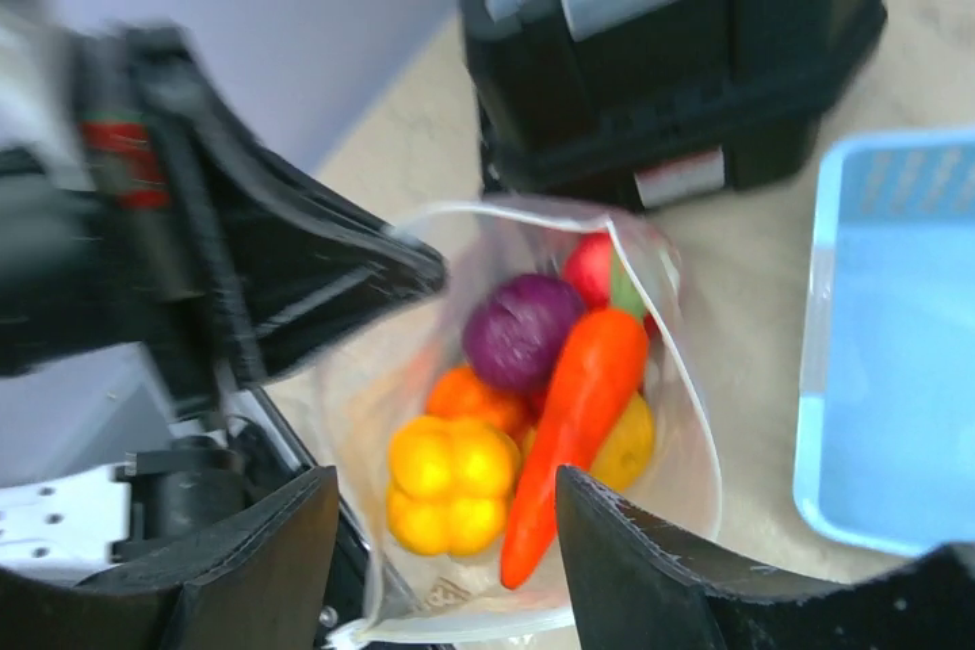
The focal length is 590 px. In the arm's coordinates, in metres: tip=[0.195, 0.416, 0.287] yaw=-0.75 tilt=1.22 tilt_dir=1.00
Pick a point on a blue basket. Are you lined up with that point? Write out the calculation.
Blue basket: pixel (905, 452)
Going straight down, the gripper lands at: (630, 556)
Offset right in the picture ~ 0.157 m
Offset up in the picture ~ 0.047 m
Picture right, in the arm's axes = (cos(yaw), sin(yaw)) = (cos(-0.75), sin(-0.75)) = (0.732, -0.682)
Picture up, in the arm's axes = (-sin(yaw), cos(yaw)) = (0.682, 0.732)
Move = offset right * picture right + offset up * picture up = 0.157 * (0.732, -0.682) + 0.047 * (0.682, 0.732) = (0.147, -0.073) m
Target = tip + move = (0.195, 0.416) + (0.147, -0.073) = (0.342, 0.343) m
Length of the move = sqrt(0.147**2 + (-0.073)**2) = 0.164 m
Lined up (within 0.02 m)? 0.164 >= 0.02, so no
